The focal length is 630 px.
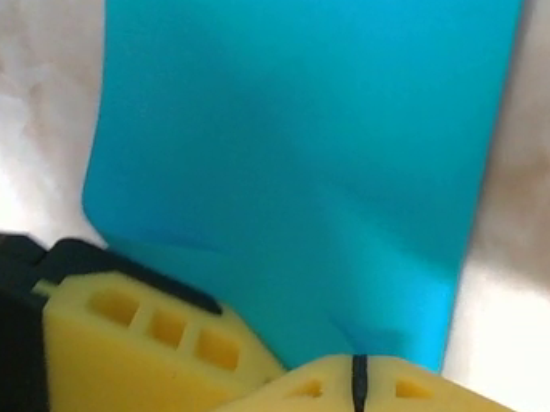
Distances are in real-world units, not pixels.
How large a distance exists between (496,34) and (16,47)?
0.14 metres

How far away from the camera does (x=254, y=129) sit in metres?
0.13

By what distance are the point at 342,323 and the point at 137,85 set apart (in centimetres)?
7.2

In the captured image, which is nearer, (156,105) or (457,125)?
(457,125)

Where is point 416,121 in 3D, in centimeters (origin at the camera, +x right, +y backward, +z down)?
(2.4, -10.6, -1.5)

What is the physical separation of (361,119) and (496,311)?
4.1cm

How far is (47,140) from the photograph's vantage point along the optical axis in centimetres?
18.2

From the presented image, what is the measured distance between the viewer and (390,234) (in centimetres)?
11.6

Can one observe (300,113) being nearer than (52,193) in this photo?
Yes

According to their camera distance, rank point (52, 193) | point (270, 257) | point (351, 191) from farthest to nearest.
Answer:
point (52, 193) > point (270, 257) > point (351, 191)

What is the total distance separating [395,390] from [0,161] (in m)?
0.16

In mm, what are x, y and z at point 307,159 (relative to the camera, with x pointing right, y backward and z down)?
(7, -124, -9)

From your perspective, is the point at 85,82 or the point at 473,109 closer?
the point at 473,109

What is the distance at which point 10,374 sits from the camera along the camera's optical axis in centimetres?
13.4

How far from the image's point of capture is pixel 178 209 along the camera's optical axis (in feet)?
0.50

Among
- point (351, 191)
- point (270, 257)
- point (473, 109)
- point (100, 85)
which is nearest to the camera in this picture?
point (473, 109)

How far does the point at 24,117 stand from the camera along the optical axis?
0.19 metres

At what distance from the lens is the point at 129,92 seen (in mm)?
152

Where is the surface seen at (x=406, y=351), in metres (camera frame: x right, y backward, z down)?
(0.026, -0.122, 0.028)

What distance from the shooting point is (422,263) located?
11.4cm

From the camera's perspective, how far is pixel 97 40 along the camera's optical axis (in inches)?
6.13

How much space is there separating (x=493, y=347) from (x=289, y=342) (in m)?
0.05

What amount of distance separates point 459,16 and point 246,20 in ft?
0.15
